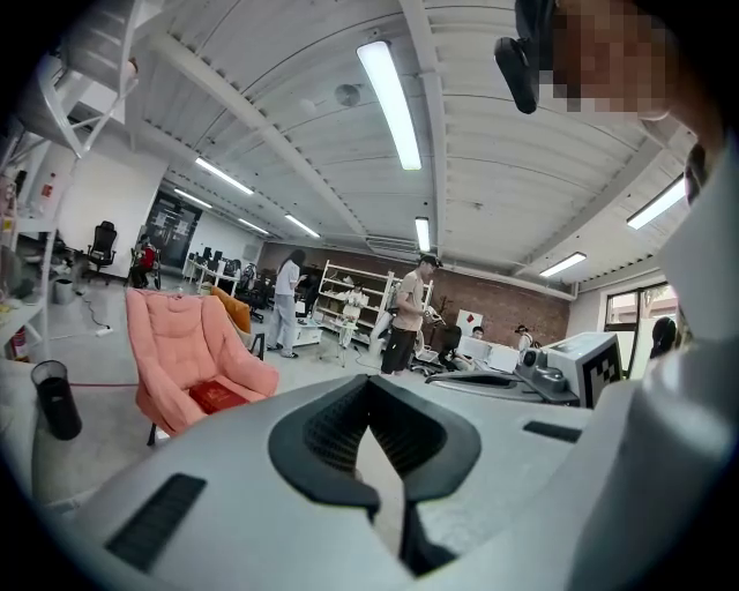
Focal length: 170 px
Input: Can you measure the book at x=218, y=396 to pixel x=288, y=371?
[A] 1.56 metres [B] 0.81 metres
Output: A
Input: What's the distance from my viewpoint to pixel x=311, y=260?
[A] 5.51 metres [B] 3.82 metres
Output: A
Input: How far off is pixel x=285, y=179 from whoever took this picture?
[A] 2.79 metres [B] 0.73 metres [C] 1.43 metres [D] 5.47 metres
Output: A
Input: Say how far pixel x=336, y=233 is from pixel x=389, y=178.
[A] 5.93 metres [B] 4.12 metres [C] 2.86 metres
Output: C
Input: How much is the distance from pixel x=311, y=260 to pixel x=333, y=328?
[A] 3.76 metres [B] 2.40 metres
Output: B
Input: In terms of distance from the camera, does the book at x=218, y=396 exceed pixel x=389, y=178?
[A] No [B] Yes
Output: A
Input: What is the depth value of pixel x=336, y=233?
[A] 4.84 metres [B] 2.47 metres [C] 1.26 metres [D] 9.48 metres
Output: A
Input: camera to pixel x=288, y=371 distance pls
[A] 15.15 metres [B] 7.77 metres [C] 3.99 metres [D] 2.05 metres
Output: D
